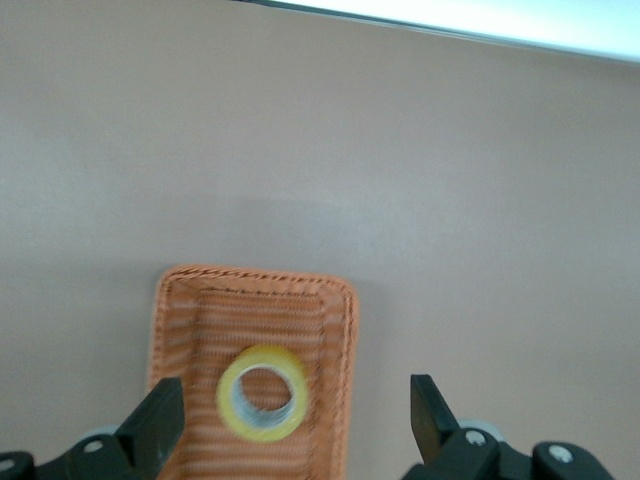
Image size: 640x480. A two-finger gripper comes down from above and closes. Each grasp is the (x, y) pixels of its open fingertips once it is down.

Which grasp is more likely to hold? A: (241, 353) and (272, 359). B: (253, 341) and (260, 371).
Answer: B

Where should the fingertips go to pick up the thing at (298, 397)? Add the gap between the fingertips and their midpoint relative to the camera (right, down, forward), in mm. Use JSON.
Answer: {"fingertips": [[216, 374], [247, 382]], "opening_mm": 43, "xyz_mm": [-118, 179, 505]}

